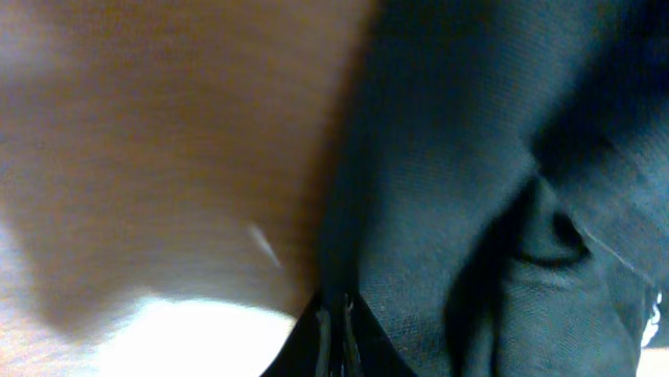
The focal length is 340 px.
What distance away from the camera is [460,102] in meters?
0.084

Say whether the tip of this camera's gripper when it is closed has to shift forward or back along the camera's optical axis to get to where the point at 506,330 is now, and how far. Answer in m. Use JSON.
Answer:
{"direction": "forward", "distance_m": 0.032}

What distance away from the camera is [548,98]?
0.317 feet

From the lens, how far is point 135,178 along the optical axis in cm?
6.4

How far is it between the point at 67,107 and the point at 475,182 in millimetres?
93

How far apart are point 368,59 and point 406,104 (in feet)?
0.048

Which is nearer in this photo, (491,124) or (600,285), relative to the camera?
(491,124)

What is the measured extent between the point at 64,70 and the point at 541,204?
13.0 centimetres

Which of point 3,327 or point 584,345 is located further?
point 584,345

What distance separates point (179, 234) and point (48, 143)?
27 mm

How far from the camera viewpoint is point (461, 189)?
0.310ft

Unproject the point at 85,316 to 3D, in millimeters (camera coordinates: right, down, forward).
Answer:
(-54, 27, 72)

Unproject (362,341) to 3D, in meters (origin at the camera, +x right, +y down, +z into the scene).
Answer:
(0.005, 0.029, 0.064)

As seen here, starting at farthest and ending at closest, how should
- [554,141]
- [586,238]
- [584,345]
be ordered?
[584,345]
[586,238]
[554,141]

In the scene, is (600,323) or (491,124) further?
(600,323)

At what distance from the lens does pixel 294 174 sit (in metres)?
0.075

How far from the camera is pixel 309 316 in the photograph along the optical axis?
0.075m

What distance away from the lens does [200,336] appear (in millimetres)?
85

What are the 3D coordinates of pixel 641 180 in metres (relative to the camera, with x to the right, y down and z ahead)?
(0.114, -0.003, 0.127)

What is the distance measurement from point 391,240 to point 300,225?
26 mm

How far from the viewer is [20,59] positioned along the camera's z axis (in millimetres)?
51

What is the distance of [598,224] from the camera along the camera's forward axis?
13.1 cm

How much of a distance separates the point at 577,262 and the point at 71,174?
16.2 cm

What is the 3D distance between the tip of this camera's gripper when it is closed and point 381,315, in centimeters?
1.6

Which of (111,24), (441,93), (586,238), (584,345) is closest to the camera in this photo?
(111,24)

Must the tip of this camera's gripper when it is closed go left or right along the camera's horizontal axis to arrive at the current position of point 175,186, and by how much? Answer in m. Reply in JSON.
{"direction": "left", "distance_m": 0.031}

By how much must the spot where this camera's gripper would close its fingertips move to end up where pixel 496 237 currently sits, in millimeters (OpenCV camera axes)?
(52, -18, 15)
